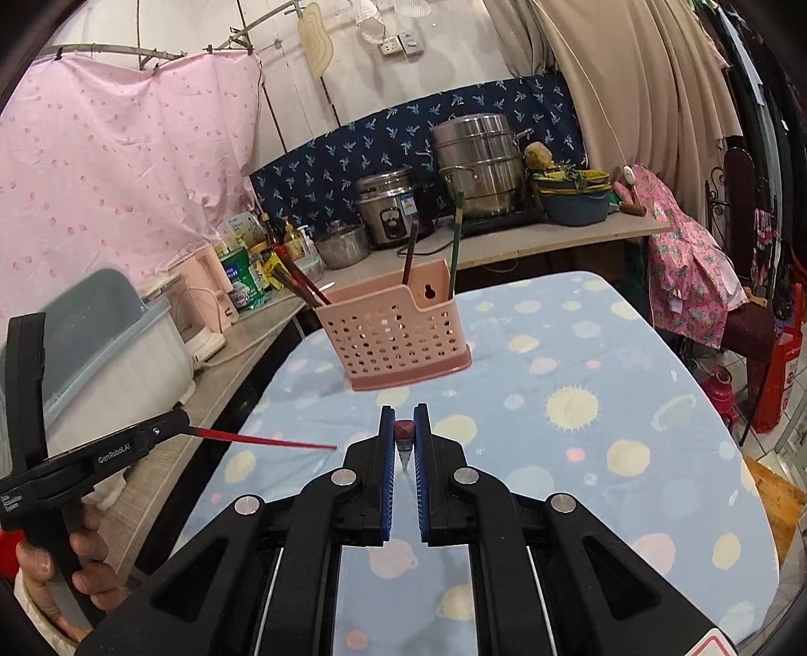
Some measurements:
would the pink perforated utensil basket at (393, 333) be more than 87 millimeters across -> Yes.
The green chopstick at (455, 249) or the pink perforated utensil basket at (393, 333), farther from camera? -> The pink perforated utensil basket.
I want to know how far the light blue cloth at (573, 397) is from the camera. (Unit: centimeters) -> 32.0 centimeters.
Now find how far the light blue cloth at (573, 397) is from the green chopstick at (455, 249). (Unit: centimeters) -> 22.1 centimeters.
